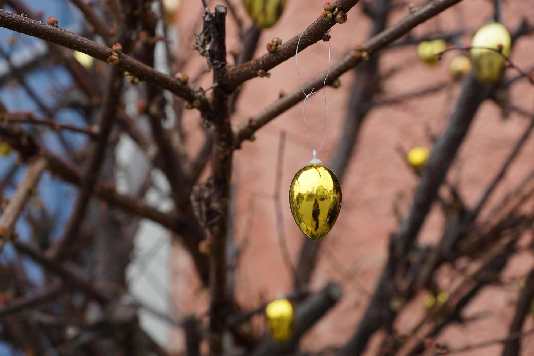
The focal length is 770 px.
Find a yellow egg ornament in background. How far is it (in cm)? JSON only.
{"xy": [315, 199], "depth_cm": 56.3}
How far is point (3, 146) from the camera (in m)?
0.776
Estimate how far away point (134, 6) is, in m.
0.703
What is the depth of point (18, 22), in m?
0.523
